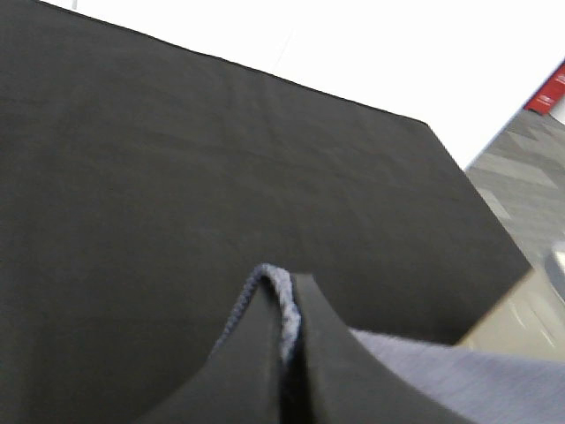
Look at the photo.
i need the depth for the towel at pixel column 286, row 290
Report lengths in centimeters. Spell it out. ten centimetres
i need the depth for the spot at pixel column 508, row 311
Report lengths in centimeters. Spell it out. forty-five centimetres
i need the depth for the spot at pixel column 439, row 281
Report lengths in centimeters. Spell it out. sixty-seven centimetres
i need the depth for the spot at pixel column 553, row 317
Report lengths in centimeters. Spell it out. forty centimetres
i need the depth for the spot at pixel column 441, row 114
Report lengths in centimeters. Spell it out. one hundred twenty-five centimetres
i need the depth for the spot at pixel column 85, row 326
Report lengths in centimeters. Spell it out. thirty-nine centimetres
